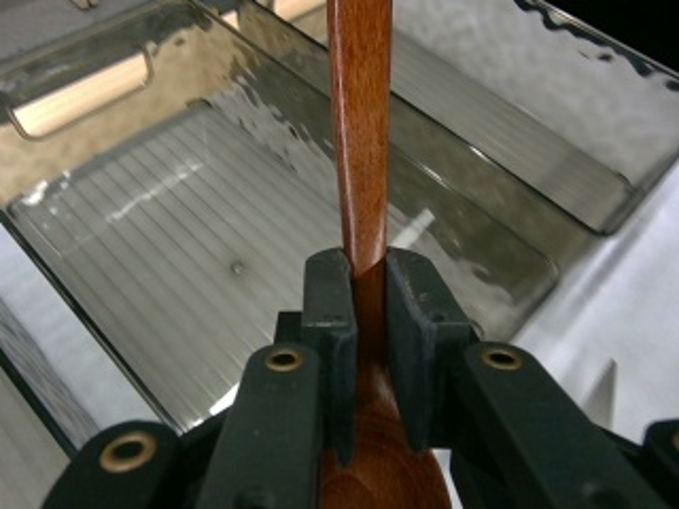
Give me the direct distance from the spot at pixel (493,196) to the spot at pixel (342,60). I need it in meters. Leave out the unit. 0.155
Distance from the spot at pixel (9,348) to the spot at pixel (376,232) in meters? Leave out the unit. 0.157
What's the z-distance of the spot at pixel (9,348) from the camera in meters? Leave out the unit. 0.168
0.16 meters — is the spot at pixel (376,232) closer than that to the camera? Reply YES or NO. YES
